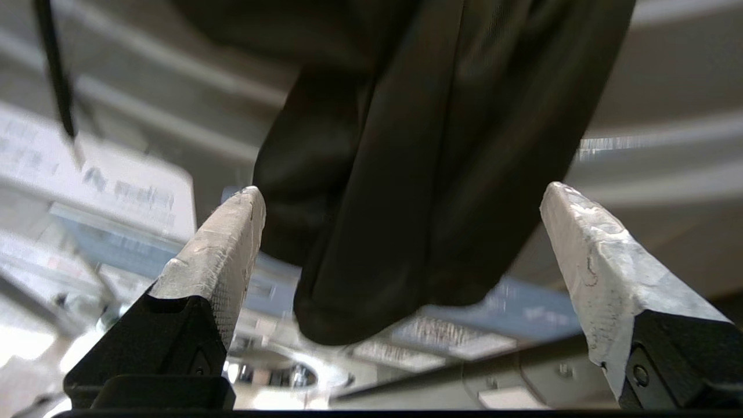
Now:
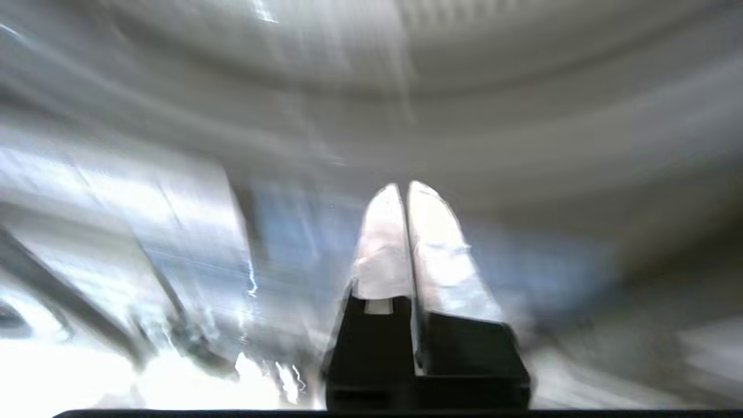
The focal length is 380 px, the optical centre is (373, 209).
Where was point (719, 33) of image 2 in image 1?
out of view
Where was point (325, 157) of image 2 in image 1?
hidden
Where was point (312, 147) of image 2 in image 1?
hidden
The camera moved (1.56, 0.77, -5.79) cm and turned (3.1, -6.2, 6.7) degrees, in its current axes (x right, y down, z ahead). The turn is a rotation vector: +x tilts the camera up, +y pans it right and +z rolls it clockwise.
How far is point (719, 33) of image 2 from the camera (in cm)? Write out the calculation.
In image 1: out of view, so can't triangulate
Depth ~ 15.9 cm
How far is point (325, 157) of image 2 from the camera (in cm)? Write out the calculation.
In image 1: hidden, so can't triangulate
Depth ~ 24.0 cm
